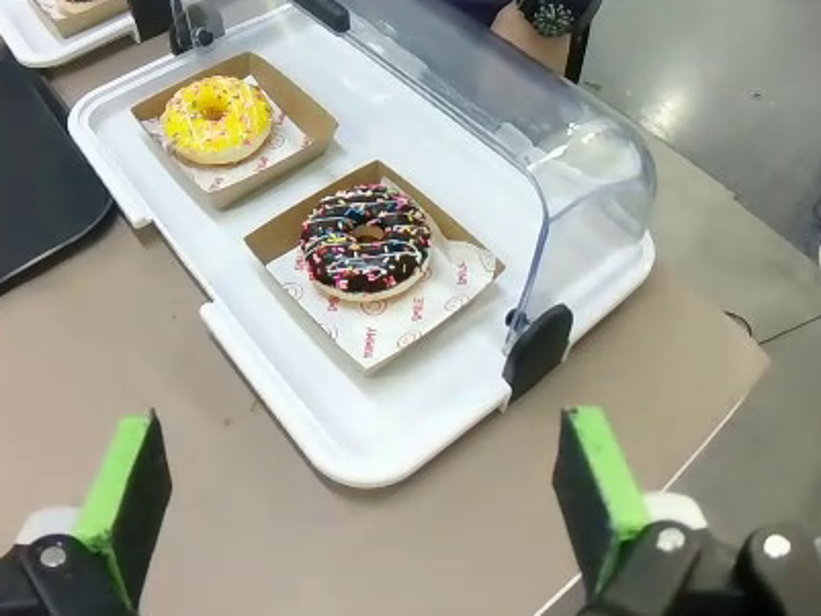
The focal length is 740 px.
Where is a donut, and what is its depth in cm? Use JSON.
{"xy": [365, 236], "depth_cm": 52.3}
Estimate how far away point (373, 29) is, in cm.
42.4
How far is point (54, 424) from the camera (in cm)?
47.4
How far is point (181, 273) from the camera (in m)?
0.557
